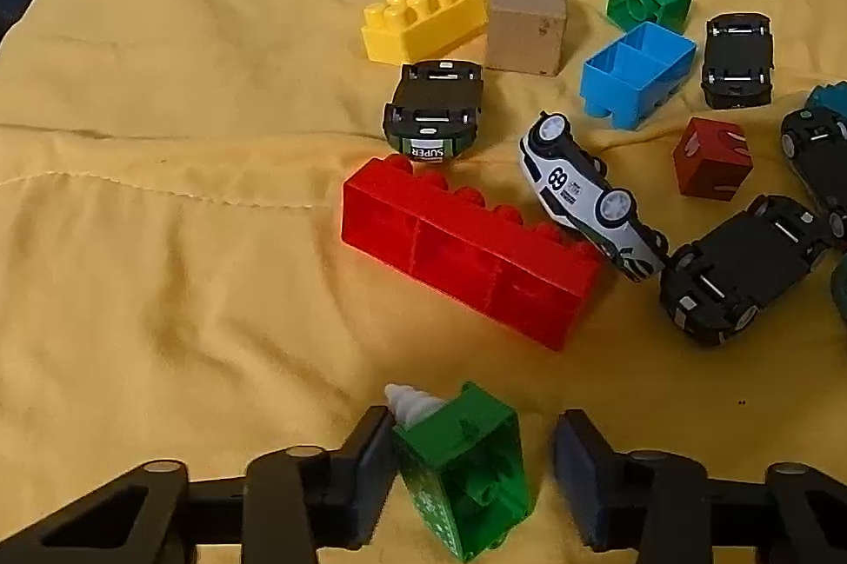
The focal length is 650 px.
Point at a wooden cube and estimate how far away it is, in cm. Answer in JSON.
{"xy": [529, 23], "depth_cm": 23.3}
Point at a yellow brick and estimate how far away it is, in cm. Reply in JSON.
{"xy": [424, 15], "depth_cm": 23.4}
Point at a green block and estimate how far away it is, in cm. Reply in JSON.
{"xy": [472, 467], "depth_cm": 13.2}
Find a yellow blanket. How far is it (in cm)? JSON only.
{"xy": [129, 271], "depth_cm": 18.5}
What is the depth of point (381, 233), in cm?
18.5
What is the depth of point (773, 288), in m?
0.18
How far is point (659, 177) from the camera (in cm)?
22.1
